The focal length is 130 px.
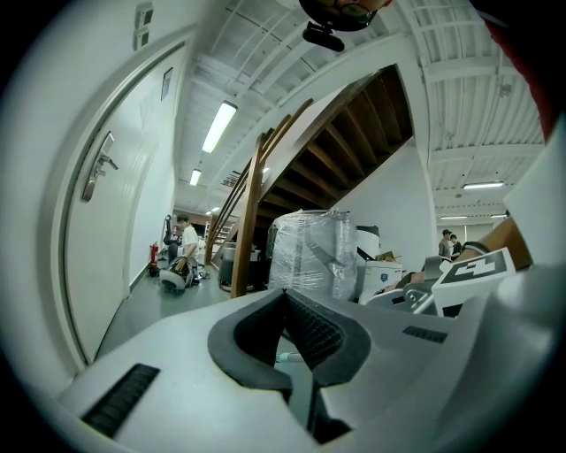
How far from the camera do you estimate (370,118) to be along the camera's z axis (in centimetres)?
133.6

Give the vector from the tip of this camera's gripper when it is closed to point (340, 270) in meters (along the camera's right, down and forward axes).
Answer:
(0.467, 0.325, 0.941)

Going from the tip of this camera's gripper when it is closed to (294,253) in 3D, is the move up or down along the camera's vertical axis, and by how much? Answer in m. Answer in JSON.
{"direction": "down", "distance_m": 0.195}

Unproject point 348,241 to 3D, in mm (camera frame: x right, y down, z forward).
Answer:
(584, 150, 1146)

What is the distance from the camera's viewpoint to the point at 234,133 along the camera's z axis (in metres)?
2.397

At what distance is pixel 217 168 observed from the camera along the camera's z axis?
12.240ft

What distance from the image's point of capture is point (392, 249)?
5.520 feet

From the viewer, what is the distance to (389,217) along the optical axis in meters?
1.802

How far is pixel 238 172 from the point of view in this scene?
3.746 meters

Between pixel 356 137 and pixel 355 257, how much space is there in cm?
163.0

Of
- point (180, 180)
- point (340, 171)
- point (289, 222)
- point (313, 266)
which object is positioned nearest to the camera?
point (313, 266)

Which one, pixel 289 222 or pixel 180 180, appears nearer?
pixel 289 222

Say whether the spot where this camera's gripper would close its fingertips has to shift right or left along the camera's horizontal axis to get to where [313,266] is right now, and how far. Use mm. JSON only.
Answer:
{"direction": "right", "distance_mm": 230}

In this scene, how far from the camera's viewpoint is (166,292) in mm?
1378

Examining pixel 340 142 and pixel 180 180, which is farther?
pixel 180 180

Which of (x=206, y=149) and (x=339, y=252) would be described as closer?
(x=339, y=252)

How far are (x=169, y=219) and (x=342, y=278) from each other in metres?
5.386

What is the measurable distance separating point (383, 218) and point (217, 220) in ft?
11.819

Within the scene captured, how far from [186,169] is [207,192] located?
1175mm

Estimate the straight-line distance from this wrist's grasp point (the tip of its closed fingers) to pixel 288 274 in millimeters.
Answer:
1115

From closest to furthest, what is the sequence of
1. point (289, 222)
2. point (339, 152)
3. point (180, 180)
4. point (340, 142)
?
point (289, 222)
point (340, 142)
point (339, 152)
point (180, 180)

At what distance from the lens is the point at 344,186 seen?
2337mm

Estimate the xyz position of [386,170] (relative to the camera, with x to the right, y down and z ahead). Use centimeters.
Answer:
(180.2, -97.5, 192.8)

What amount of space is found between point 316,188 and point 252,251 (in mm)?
1539

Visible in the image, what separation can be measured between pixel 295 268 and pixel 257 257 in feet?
4.148

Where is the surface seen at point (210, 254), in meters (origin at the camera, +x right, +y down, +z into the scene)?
(-2.174, 0.854, 3.629)

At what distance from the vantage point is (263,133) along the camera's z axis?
6.902 feet
